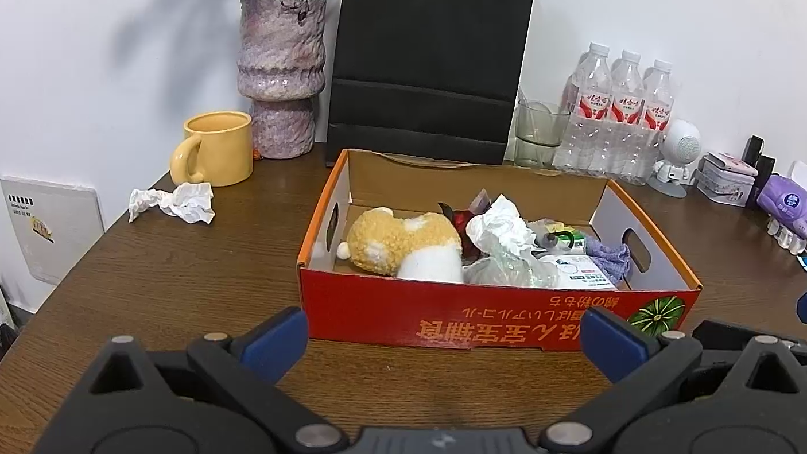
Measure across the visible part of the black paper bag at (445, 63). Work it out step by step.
True size ≈ 25.0 cm
Edge pixels: (335, 46), (519, 75)
Apparent size = √((519 − 335)² + (75 − 46)²) = 186 px
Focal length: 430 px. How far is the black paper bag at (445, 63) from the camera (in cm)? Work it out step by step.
Depth = focal length × true size ÷ apparent size = 430 × 25.0 ÷ 186 = 57.8 cm
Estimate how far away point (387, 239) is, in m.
0.372
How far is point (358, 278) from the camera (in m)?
0.281
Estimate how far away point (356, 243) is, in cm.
37.5
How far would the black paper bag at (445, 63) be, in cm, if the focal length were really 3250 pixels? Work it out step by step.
Depth = focal length × true size ÷ apparent size = 3250 × 25.0 ÷ 186 = 436.8 cm
